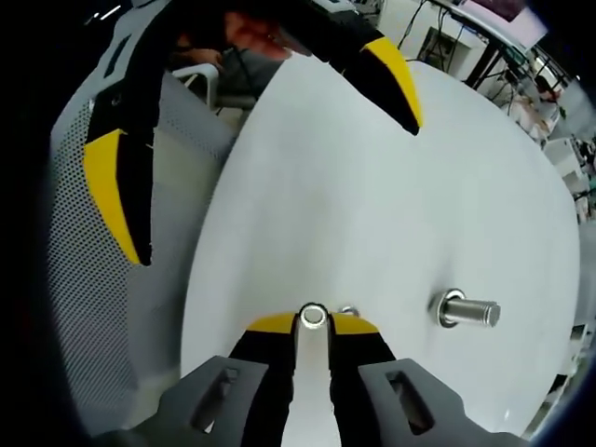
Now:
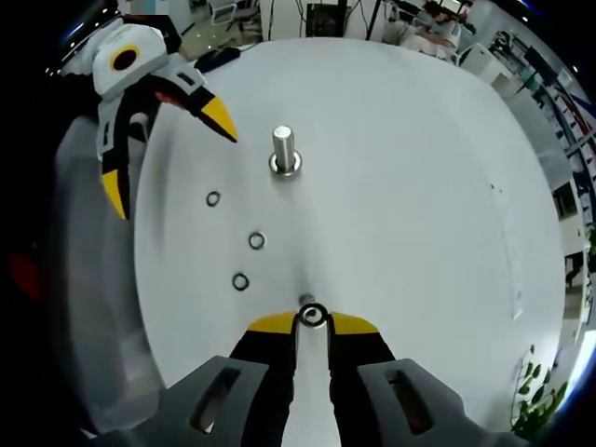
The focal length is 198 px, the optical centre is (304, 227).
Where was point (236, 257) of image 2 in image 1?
hidden
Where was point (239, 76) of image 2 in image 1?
hidden
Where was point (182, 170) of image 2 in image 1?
[303, 237]
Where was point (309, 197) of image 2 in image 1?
[444, 347]
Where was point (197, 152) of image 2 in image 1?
[337, 215]
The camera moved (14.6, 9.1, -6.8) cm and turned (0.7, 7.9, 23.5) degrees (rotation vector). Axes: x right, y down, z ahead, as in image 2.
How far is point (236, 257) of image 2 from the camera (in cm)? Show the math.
Same point in image 1: hidden, so can't triangulate
Estimated depth ≈ 19.8 cm
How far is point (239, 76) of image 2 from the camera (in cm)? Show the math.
Same point in image 1: hidden, so can't triangulate
Estimated depth ≈ 27.5 cm
